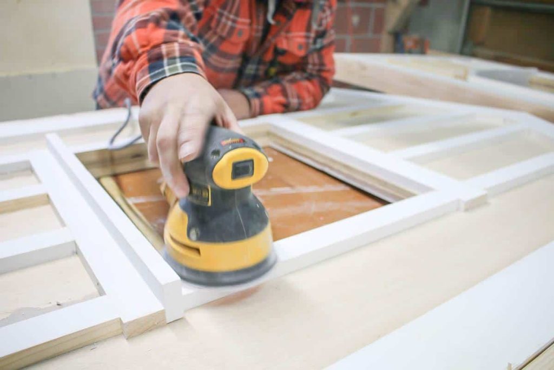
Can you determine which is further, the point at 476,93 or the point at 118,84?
the point at 476,93

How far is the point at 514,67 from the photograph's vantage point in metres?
1.94

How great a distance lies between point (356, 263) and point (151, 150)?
11.7 inches

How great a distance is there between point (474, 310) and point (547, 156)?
624 millimetres

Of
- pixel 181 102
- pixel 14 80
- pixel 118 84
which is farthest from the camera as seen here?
pixel 14 80

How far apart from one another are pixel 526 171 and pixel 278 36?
0.78 metres

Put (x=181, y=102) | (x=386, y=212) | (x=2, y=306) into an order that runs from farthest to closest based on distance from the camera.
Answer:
(x=386, y=212)
(x=181, y=102)
(x=2, y=306)

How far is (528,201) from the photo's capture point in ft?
2.49

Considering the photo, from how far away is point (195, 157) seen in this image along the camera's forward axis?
479 millimetres

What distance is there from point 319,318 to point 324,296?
0.04m

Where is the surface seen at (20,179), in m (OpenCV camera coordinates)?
(-0.45, -0.01, 0.78)

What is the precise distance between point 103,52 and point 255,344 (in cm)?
214

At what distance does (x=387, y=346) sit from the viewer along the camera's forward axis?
0.42 m

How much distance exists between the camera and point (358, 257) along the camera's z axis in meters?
0.58

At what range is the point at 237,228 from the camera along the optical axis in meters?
0.49

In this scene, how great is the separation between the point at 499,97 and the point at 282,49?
70cm

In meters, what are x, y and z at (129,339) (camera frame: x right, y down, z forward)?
(-0.14, 0.15, 0.43)

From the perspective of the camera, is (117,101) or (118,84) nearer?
(118,84)

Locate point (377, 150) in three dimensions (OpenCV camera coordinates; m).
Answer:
(0.21, -0.07, 0.94)

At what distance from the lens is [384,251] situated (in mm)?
590

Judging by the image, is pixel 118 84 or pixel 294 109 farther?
pixel 294 109

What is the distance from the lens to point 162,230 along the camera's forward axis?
2.18ft

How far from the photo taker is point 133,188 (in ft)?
2.64
